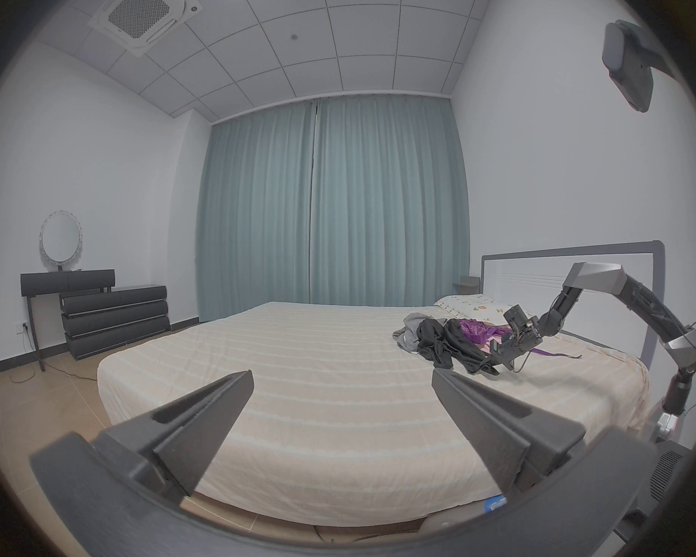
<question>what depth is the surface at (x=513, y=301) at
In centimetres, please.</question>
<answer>111.1 centimetres.</answer>
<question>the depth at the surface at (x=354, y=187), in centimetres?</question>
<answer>192.1 centimetres.</answer>
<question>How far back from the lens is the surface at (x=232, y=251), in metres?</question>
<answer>2.095 metres.</answer>
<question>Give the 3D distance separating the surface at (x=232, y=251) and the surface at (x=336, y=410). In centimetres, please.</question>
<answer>225.8 centimetres.</answer>
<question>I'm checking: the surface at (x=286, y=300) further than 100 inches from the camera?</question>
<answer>No.</answer>
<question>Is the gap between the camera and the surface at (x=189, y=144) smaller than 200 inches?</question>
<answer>Yes.</answer>
